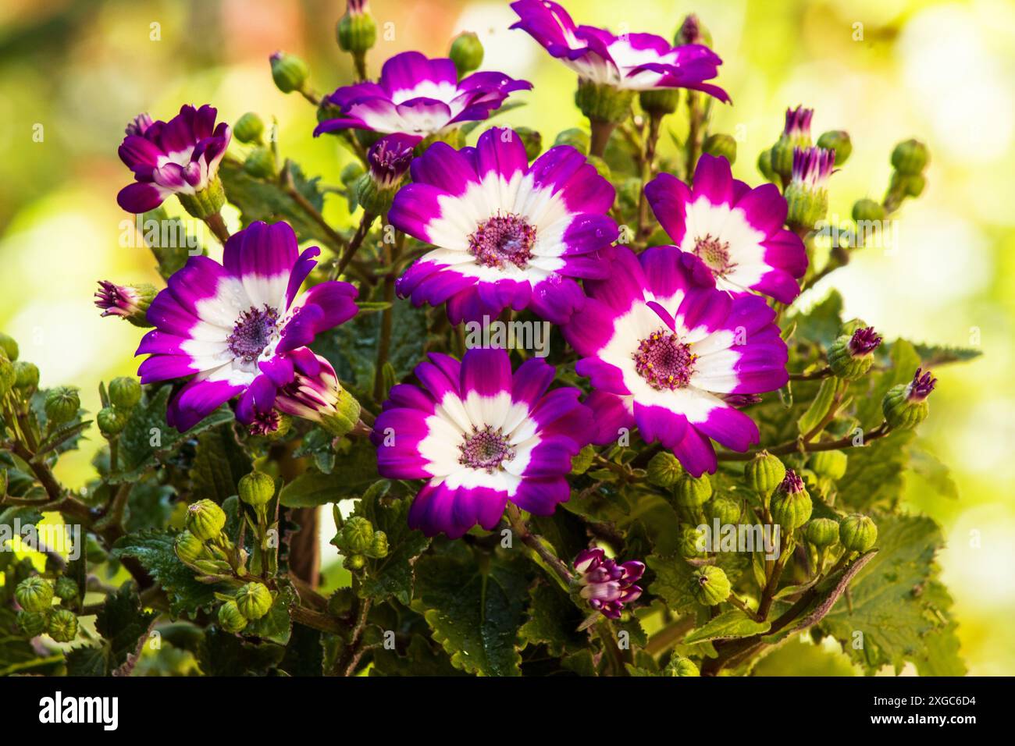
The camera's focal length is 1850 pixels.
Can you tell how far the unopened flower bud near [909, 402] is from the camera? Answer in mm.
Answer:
I'd say 385 mm.
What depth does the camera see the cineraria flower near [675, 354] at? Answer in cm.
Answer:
I'd estimate 37.7 cm.
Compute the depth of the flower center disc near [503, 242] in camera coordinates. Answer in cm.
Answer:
Close to 37.9 cm.
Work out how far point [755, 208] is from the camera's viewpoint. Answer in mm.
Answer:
Looks like 394 mm.
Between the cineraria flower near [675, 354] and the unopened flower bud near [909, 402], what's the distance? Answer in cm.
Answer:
About 5.1 cm apart.
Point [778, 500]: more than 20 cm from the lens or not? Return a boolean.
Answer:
True
